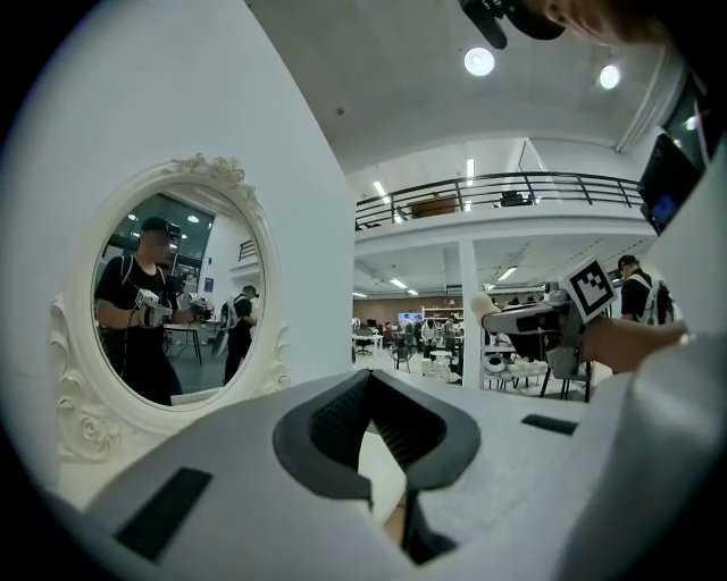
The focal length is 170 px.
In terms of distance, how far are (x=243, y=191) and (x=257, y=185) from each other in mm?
62

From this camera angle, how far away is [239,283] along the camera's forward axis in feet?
1.45

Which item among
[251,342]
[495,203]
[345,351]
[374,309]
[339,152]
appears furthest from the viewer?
[374,309]

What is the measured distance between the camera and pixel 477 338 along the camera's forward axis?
2126 mm

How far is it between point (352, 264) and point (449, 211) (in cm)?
261.4

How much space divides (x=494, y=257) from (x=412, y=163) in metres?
3.32

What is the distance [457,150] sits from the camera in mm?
3509

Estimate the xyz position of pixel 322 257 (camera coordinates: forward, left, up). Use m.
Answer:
(0.781, 0.205, 0.143)

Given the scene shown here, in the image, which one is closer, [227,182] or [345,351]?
[227,182]

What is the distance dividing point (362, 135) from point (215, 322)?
189.86 inches

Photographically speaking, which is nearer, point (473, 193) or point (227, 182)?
point (227, 182)

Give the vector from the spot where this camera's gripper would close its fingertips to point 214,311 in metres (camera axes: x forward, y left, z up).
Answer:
(0.263, 0.419, -0.012)

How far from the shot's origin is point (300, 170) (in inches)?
24.79

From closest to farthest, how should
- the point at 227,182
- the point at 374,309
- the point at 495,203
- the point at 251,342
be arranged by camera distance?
the point at 227,182, the point at 251,342, the point at 495,203, the point at 374,309

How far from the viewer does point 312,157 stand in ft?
2.33

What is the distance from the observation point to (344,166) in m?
4.00

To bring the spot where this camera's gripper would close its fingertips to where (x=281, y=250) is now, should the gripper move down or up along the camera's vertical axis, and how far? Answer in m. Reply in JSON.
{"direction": "up", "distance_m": 0.182}

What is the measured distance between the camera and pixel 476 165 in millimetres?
3811

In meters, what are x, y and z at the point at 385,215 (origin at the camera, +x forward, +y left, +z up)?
(3.337, -0.401, 1.484)

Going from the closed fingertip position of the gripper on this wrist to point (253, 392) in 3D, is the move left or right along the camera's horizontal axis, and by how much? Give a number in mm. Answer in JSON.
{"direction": "left", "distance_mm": 336}

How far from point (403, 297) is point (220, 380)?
19.657ft

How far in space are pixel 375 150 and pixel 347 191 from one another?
3.71 m

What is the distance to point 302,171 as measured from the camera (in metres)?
0.64

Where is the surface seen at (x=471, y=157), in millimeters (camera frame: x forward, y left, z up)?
(3603, -2921, 3605)

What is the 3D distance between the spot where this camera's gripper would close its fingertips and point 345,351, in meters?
0.90

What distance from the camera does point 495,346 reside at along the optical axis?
214.6 cm

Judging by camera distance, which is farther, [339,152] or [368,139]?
[339,152]
